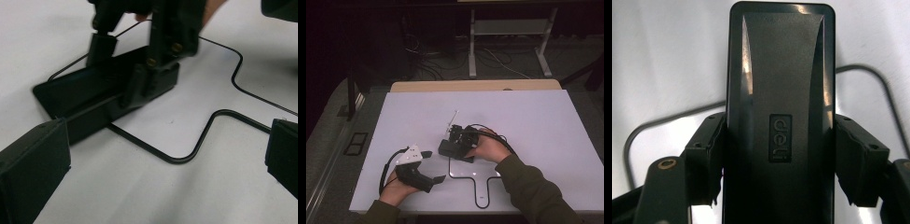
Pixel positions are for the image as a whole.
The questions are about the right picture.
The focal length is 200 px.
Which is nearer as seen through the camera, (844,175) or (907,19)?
(844,175)

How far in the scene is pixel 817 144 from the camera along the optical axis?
7.8 centimetres

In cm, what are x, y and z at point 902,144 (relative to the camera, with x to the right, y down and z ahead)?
(8.2, 1.9, 11.8)

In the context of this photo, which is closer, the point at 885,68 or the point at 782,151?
the point at 782,151

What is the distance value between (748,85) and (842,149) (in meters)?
0.042

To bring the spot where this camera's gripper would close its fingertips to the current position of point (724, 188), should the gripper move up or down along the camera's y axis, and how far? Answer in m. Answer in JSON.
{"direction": "down", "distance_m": 0.020}

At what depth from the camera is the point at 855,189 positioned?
66 mm

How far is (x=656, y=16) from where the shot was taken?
0.408 feet

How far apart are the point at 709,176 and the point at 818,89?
51 millimetres

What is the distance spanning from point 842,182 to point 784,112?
33 millimetres

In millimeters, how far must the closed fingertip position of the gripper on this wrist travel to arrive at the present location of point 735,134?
39

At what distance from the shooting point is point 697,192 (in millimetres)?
63

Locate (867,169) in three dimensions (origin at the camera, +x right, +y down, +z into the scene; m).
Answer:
(0.033, 0.017, 0.062)

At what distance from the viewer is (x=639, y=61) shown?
12.2 centimetres

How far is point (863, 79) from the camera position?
0.396 ft

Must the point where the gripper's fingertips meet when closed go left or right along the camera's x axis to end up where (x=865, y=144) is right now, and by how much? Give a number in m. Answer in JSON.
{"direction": "right", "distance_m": 0.027}

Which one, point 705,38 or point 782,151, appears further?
point 705,38

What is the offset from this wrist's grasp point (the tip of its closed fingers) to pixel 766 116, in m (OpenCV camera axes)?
(-0.004, -0.007, -0.035)

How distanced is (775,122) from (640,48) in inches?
4.04

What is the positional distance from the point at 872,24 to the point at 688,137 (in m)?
0.131

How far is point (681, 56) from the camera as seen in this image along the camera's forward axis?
0.123m

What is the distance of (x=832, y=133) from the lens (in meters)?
0.079

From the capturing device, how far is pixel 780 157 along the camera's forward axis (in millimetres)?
76

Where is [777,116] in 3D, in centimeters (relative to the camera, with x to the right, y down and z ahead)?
(0.6, 0.2, 7.8)
